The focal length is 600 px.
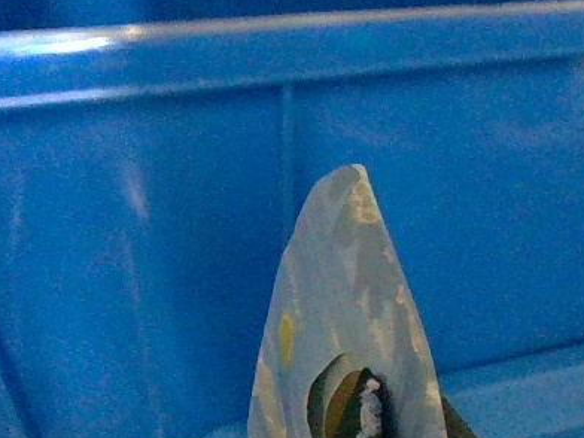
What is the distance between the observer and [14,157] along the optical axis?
6.55 inches

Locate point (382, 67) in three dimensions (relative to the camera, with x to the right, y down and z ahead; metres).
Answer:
(0.026, -0.043, 0.171)

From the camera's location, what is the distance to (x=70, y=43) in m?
0.152

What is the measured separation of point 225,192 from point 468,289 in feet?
0.372

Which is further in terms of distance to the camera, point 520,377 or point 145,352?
point 520,377

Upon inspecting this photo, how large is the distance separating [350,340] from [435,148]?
0.114 metres

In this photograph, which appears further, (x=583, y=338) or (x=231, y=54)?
(x=583, y=338)

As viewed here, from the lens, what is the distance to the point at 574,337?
10.94 inches

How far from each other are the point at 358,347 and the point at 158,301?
120mm

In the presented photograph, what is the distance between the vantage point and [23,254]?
0.183 meters

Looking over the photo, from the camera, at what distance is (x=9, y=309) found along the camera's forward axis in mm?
191

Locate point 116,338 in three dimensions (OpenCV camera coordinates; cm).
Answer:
(-5.9, 4.1, 20.7)

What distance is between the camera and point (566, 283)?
0.255 meters

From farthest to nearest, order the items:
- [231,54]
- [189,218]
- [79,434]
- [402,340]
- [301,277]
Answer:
[79,434], [189,218], [231,54], [301,277], [402,340]

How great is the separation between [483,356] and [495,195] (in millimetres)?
91

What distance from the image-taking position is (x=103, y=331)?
0.668ft

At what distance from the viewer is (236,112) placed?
174mm

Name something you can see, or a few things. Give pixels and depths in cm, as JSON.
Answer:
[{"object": "bag", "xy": [341, 271], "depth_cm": 10.6}]
